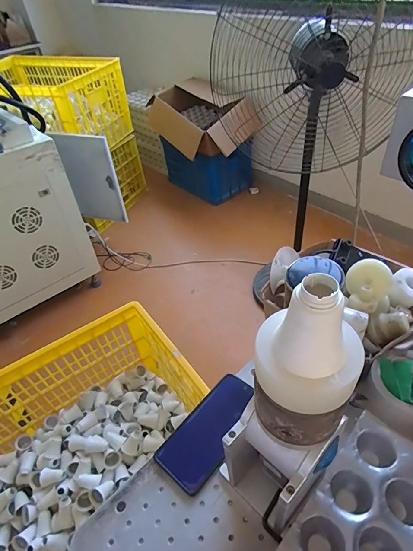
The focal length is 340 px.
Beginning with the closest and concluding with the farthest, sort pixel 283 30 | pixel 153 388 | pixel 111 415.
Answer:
pixel 111 415
pixel 153 388
pixel 283 30

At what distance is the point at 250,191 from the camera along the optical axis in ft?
8.70

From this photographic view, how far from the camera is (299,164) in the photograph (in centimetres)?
130.6

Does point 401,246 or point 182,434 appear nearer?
point 182,434

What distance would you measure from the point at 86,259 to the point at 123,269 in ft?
0.87

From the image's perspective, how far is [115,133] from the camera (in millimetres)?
2404

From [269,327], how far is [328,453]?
5.83 inches

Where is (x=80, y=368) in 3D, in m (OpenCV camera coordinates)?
(-0.455, 0.339, 1.241)

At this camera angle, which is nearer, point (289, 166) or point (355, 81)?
point (355, 81)

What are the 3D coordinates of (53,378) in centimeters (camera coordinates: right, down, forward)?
(-52.9, 36.1, 119.7)

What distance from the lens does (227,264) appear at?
1965 mm

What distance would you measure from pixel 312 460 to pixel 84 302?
1.78m

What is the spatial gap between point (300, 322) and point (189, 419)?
0.33 meters

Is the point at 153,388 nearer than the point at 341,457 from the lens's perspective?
No

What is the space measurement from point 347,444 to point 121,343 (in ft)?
3.37

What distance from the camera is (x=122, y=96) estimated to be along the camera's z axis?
96.86 inches

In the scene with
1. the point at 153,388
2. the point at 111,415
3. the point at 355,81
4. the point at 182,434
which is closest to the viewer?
the point at 182,434

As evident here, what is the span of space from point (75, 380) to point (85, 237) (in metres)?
0.78

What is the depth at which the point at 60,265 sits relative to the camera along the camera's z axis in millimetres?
1760

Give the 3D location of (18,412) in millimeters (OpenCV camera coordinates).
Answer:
(-653, 482, 1201)

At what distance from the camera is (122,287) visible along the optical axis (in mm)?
1937

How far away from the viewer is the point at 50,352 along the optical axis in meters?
1.13

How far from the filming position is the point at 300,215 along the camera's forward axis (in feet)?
5.02
